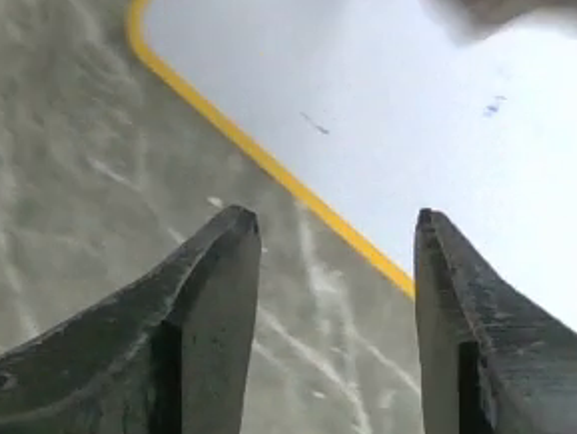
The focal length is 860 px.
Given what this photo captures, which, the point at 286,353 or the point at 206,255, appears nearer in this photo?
the point at 206,255

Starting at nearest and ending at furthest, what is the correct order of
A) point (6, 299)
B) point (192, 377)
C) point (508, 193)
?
point (192, 377), point (508, 193), point (6, 299)

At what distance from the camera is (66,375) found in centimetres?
8.2

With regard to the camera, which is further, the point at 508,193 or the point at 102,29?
the point at 102,29

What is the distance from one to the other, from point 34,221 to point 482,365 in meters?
0.354

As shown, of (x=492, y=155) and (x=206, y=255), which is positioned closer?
(x=206, y=255)

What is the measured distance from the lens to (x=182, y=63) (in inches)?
15.84

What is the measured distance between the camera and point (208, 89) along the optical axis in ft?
1.309

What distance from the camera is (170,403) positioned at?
9.2 centimetres

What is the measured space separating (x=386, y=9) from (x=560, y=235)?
127mm

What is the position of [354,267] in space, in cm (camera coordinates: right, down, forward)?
(3.0, 2.1, 38.2)

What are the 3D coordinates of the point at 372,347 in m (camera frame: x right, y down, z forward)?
(0.037, 0.055, 0.377)

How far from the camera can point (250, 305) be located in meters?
0.153

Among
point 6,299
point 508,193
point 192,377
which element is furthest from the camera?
point 6,299

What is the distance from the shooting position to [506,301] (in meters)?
0.099

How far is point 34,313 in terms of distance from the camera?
407 millimetres

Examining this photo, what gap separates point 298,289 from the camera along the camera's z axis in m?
0.385

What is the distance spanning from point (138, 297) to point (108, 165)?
309 millimetres

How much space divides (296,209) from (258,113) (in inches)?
1.85

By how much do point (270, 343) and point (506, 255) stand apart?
109 mm

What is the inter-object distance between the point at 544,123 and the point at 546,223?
44 millimetres

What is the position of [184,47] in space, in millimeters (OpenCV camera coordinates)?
(-48, -80, 403)

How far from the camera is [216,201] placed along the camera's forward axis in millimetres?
395
